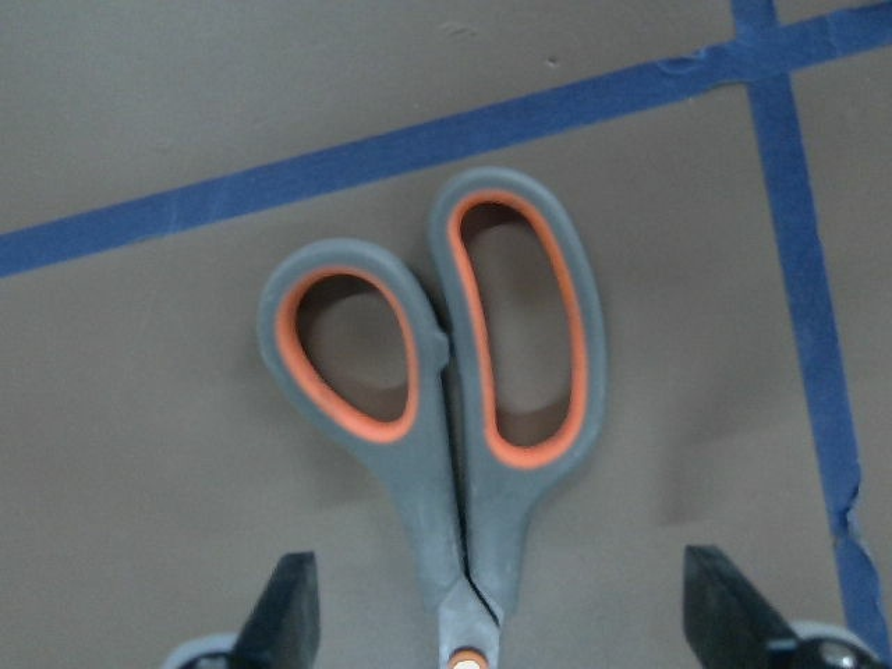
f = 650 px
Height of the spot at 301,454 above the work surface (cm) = 0.0
